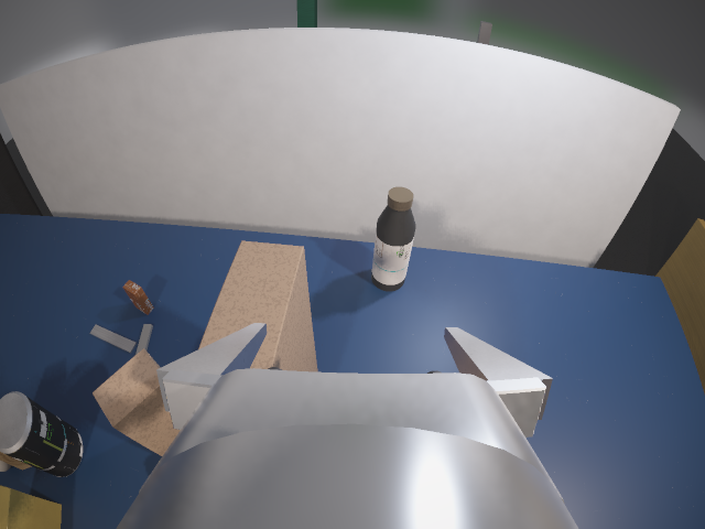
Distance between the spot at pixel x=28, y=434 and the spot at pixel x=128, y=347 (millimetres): 201
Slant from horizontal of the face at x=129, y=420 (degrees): 89
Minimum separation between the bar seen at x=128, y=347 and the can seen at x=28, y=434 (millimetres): 132
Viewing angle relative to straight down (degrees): 42
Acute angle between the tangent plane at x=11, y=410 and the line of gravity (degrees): 90
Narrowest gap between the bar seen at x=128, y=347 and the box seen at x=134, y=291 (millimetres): 47
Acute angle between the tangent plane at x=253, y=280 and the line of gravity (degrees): 90
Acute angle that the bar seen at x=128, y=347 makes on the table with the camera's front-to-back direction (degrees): 78
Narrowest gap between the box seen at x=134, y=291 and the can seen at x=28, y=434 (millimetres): 197
